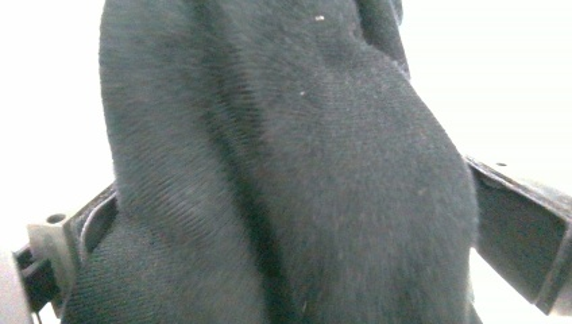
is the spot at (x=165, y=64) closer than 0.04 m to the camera no
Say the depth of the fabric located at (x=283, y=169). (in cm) about 5.8 cm
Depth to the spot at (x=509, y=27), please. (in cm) about 22.9 cm
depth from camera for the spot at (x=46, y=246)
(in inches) about 2.5 in
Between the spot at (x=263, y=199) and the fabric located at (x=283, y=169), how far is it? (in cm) about 0.7 cm
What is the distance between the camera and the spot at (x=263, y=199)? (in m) about 0.060 m
